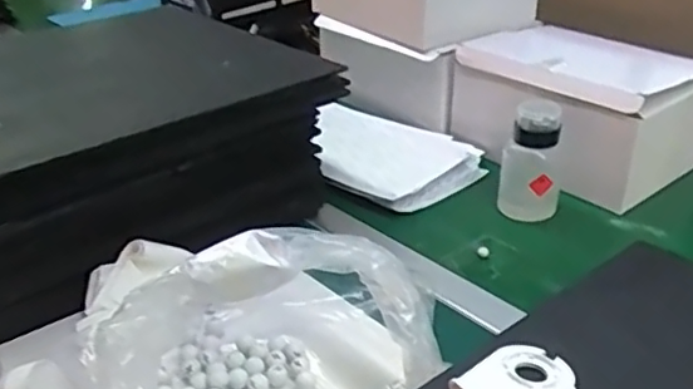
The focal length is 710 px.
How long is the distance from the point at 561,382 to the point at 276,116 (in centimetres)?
36.9

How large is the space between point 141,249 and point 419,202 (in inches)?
12.53

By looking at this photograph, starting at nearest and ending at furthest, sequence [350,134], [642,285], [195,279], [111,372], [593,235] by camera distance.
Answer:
[111,372], [195,279], [642,285], [593,235], [350,134]

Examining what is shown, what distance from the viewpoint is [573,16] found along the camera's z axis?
1.85m

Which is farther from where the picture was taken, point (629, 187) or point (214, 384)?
point (629, 187)

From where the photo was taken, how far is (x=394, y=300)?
0.49 metres

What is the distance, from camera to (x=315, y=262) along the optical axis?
510 millimetres

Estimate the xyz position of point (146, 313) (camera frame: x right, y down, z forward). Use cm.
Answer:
(-14.1, 8.3, 49.2)

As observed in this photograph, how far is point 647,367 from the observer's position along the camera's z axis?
491mm

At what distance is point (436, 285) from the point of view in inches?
25.66

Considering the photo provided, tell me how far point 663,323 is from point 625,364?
0.190 ft

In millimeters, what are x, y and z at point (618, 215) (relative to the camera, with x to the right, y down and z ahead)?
(290, 23, 775)

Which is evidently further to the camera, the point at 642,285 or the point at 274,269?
the point at 642,285

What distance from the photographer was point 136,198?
0.62 m

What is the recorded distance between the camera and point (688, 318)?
531 millimetres

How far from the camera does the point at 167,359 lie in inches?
21.89

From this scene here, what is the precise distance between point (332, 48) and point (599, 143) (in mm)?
412

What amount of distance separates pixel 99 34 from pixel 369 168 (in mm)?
368

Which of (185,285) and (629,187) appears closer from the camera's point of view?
(185,285)

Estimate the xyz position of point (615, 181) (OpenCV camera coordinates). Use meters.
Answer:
(0.281, -0.013, 0.761)

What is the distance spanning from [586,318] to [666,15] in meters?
1.41

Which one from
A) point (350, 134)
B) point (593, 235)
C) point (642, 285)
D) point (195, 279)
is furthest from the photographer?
point (350, 134)

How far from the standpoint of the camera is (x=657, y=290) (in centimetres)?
55.7
